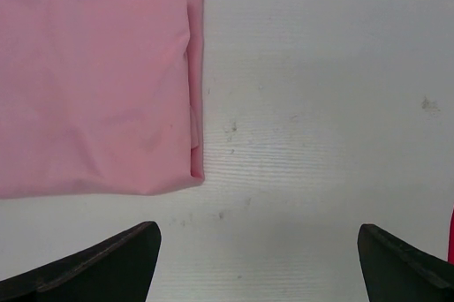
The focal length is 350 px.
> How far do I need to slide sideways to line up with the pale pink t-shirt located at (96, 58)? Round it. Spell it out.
Left: six inches
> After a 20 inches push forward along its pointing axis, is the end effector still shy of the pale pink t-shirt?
No
